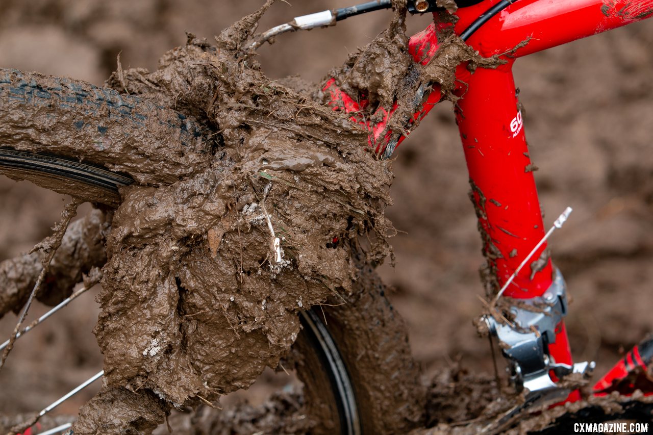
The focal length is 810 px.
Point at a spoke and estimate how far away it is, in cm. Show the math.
Location: (71, 393)
Edge pixels: (39, 415), (104, 371)
Size in the image = √((104 - 39)² + (415 - 371)²) = 78 px
Physical size ≈ 4.3 cm
Distance = focal length × physical size / size in the image = 810 × 4.3 / 78 = 44.7 cm
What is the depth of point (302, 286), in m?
0.40
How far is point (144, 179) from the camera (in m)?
0.39
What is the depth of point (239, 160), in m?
0.38
